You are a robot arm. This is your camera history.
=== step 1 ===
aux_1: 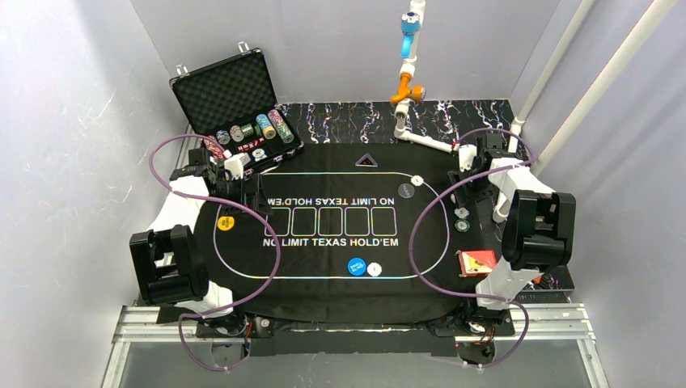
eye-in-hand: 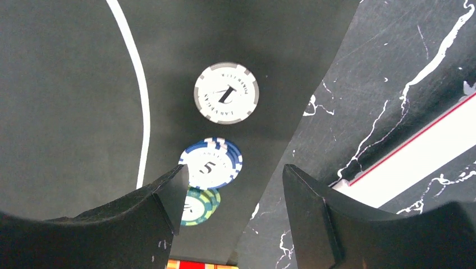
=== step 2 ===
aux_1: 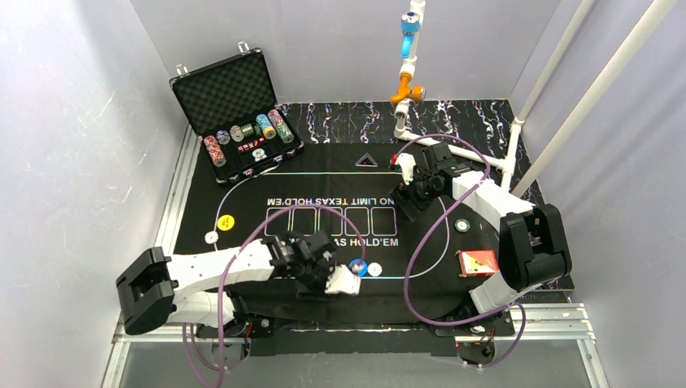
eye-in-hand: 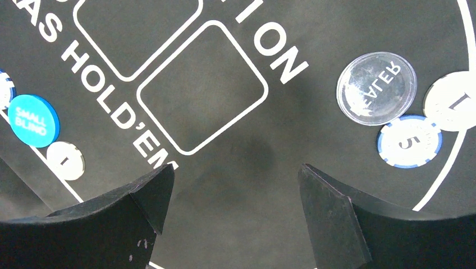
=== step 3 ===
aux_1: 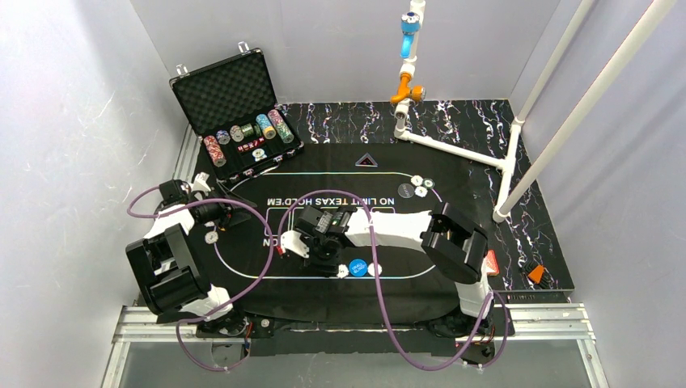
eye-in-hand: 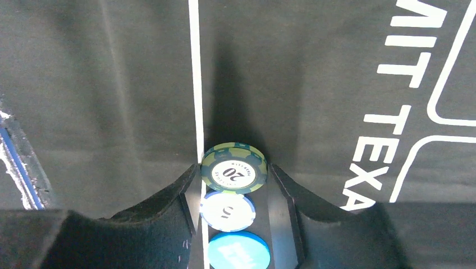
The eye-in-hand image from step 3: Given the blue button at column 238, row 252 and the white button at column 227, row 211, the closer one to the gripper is the white button.
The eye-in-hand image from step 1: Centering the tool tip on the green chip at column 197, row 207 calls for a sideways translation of 3 centimeters to the left.
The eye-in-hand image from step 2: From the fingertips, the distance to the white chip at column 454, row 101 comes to 15 centimeters.
